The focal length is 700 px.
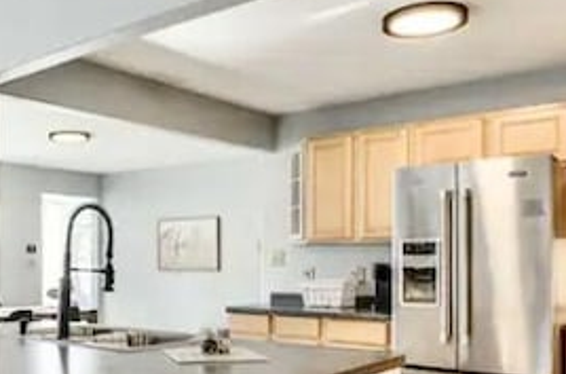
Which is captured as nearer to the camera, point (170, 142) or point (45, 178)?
point (170, 142)

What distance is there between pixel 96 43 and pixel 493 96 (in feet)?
9.79

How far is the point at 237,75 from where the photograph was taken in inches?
181

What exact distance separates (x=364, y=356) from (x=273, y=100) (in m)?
3.13

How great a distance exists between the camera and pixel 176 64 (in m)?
4.30

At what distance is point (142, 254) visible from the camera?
759 centimetres

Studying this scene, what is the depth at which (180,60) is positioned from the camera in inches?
166

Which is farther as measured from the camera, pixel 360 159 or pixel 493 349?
pixel 360 159

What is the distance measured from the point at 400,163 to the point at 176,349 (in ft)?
9.25

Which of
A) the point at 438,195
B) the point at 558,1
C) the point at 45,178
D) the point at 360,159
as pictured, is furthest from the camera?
the point at 45,178

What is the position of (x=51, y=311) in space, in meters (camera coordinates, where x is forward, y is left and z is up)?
(6.53, 2.25, -1.20)

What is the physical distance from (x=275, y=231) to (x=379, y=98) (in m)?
1.33

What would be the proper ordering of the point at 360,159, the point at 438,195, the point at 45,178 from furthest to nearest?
the point at 45,178
the point at 360,159
the point at 438,195

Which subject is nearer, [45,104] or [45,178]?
[45,104]

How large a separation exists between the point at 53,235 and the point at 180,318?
182cm

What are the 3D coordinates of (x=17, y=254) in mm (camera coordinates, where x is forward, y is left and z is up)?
(7085, 2809, -693)

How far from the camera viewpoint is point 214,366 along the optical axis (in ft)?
7.01

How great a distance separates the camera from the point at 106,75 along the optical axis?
424cm

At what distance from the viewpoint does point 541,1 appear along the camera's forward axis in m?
3.64

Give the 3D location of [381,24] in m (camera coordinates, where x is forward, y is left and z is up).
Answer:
(3.81, -0.45, 0.79)

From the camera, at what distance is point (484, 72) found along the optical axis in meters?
4.84

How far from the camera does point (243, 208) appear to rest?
276 inches

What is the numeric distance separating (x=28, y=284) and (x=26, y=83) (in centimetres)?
415
